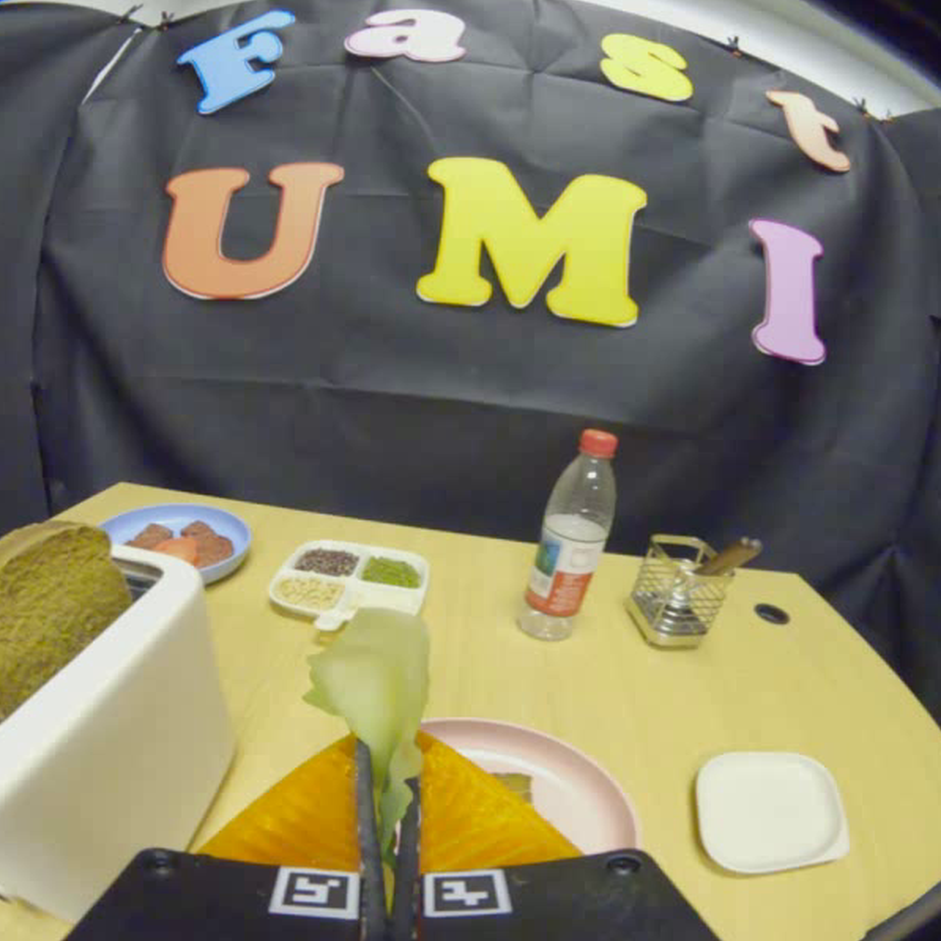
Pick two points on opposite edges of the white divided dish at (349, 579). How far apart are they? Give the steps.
True size ≈ 16.8 cm
Edges: (270, 585), (427, 585)
Size in the image = 427 - 270 = 157 px
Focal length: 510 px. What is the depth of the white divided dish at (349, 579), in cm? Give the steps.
Distance from the camera = focal length × true size / size in the image = 510 × 16.8 / 157 = 54.6 cm
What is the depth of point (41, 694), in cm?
12.9
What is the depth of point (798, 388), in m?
0.709
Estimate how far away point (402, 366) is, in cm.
77.6
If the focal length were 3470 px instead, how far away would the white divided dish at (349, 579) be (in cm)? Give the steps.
Distance from the camera = focal length × true size / size in the image = 3470 × 16.8 / 157 = 371.3 cm
